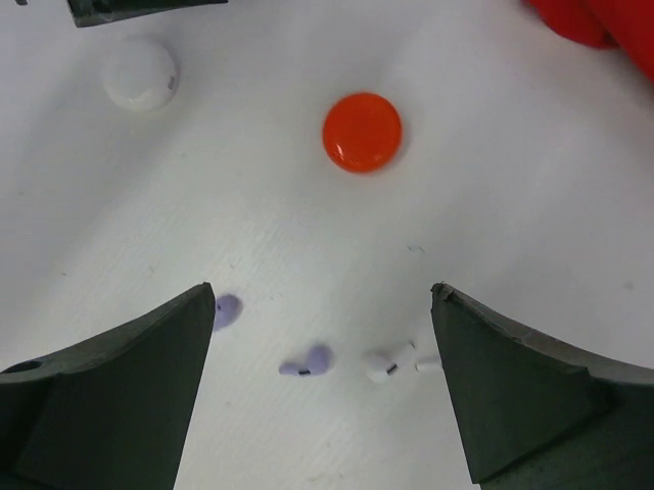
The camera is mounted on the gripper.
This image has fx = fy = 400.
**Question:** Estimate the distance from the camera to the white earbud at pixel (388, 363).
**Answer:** Its depth is about 24.2 cm.

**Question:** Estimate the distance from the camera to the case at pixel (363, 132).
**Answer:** Its depth is about 23.7 cm.

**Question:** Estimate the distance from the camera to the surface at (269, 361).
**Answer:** Its depth is about 25.9 cm.

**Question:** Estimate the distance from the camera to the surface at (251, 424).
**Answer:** Its depth is about 26.0 cm.

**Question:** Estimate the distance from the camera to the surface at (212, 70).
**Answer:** Its depth is about 27.0 cm.

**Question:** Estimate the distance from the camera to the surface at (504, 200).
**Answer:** Its depth is about 24.4 cm.

